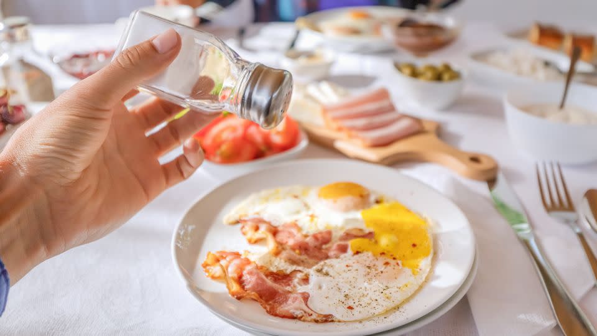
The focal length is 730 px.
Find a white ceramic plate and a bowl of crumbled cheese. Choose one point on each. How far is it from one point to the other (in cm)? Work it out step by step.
White ceramic plate: at (356, 39), depth ≈ 122.9 cm
Bowl of crumbled cheese: at (520, 67), depth ≈ 111.9 cm
Gap across the image ≈ 25.1 cm
Depth gap = 122.9 − 111.9 = 11.0 cm
Total distance = √(gap across the image² + depth gap²) = √(25.1² + 11.0²) = 27.4 cm
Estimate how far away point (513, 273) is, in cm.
71.9
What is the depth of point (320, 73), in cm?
113.6
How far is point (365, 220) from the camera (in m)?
0.771
